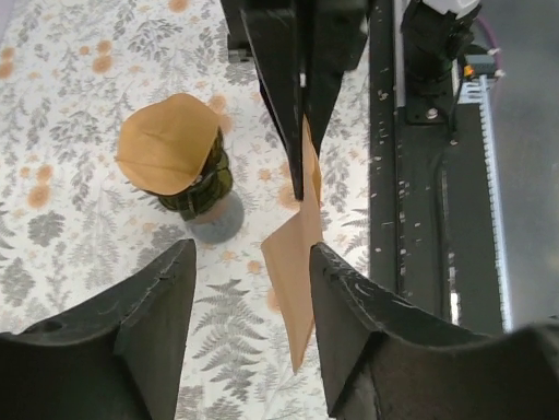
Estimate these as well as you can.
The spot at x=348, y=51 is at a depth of 188 mm.
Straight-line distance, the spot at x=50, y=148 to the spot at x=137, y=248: 252 mm.
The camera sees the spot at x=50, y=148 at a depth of 698 mm.
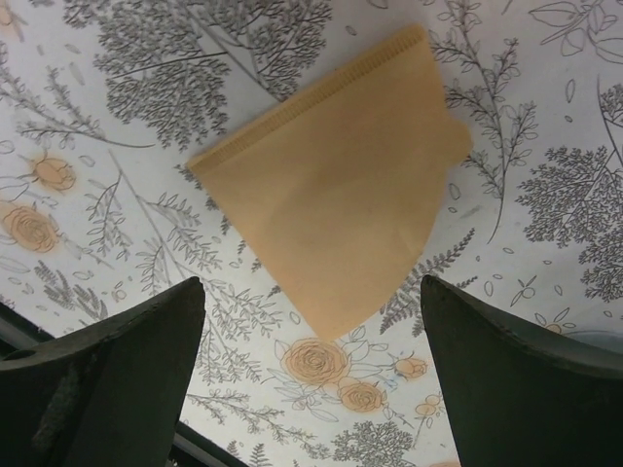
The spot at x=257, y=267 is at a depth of 203 mm.
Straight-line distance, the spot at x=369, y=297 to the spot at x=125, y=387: 134 mm.
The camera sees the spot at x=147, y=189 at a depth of 187 mm.
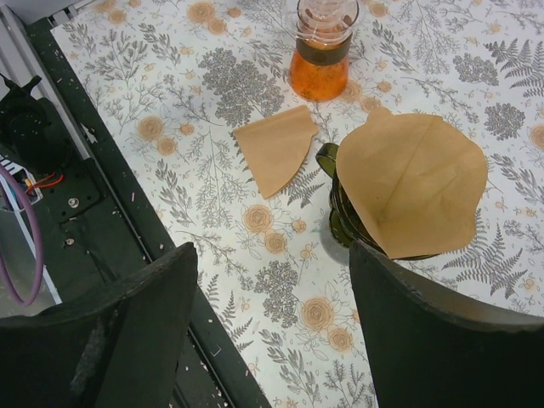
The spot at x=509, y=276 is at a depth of 429 mm.
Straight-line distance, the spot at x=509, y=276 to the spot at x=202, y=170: 437 mm.
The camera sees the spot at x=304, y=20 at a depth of 387 mm.
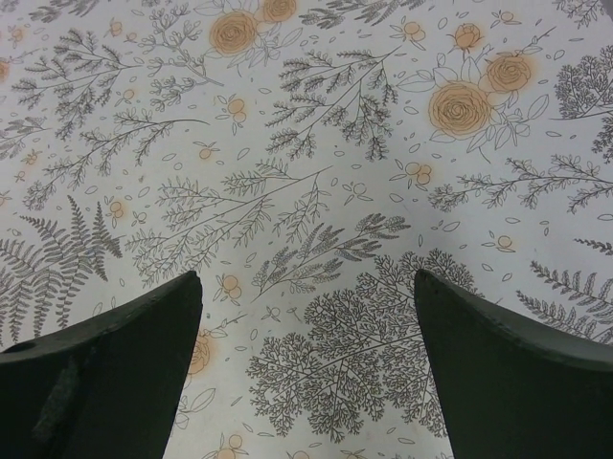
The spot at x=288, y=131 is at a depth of 267 mm.
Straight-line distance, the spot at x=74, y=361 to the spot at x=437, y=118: 245 mm.
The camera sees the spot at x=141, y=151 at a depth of 285 mm.
